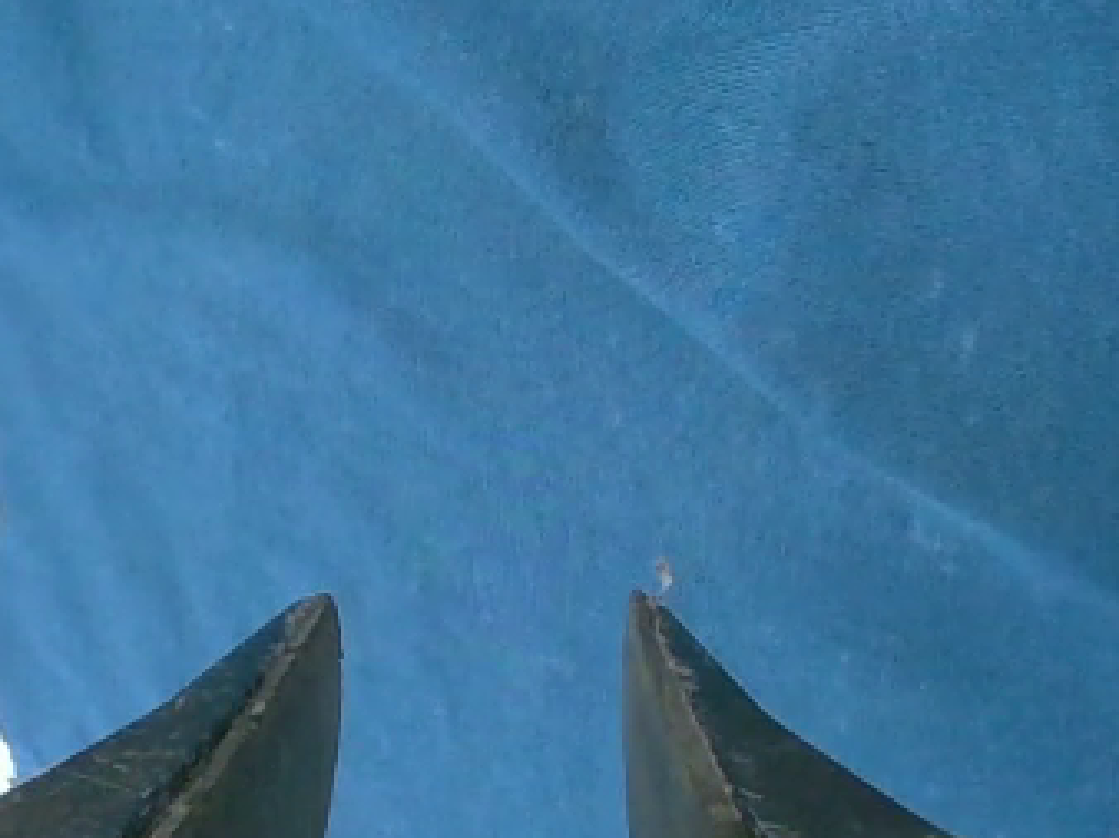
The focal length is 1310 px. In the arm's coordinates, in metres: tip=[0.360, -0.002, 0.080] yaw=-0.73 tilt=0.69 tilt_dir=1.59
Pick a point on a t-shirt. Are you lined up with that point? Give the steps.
T-shirt: at (87, 177)
Where the gripper would land if lowered straight down: (698, 451)
Offset right in the picture: about -0.125 m
Offset up in the picture: about 0.032 m
Picture right, in the arm's axes = (cos(yaw), sin(yaw)) = (cos(-0.73), sin(-0.73)) = (0.745, -0.667)
Picture up, in the arm's axes = (-sin(yaw), cos(yaw)) = (0.667, 0.745)
Move = offset right * picture right + offset up * picture up = -0.125 * (0.745, -0.667) + 0.032 * (0.667, 0.745) = (-0.072, 0.107) m
Target = tip + move = (0.360, -0.002) + (-0.072, 0.107) = (0.288, 0.105) m
Length of the move = sqrt((-0.072)^2 + 0.107^2) = 0.129 m
Lined up (within 0.02 m)? 0.129 >= 0.02, so no
